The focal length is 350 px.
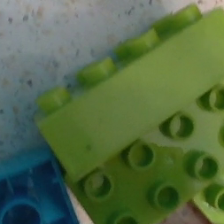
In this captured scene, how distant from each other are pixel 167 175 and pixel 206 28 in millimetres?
48

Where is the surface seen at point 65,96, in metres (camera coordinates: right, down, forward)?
(-0.013, -0.005, 0.096)

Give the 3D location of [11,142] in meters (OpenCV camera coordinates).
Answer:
(-0.035, 0.011, 0.119)

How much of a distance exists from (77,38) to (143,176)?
0.05 meters

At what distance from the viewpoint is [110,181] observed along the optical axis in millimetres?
105

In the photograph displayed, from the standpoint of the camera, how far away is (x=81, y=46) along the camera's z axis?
4.85 inches

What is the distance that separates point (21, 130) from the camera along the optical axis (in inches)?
4.71

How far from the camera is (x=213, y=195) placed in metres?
0.13

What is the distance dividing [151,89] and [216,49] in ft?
0.08

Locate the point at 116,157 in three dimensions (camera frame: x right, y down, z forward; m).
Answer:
(0.001, 0.014, 0.107)

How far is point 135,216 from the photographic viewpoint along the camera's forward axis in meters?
0.11

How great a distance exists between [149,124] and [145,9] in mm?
52

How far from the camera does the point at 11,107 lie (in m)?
0.12

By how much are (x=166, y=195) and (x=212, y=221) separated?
29mm

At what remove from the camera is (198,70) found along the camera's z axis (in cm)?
10.1

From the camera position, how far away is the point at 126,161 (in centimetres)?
10.7

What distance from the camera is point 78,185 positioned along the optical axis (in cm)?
10.6

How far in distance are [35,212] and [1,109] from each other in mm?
37
